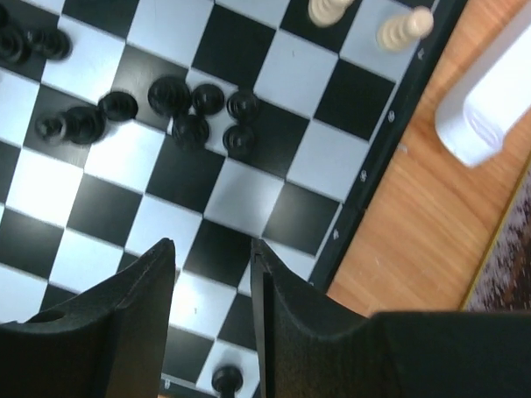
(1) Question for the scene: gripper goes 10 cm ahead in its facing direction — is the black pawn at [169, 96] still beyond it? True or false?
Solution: false
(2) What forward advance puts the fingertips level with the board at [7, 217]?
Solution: Roughly 3.3 cm.
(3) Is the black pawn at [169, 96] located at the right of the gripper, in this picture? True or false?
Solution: false
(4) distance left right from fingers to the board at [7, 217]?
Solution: 10.5 cm to the left.
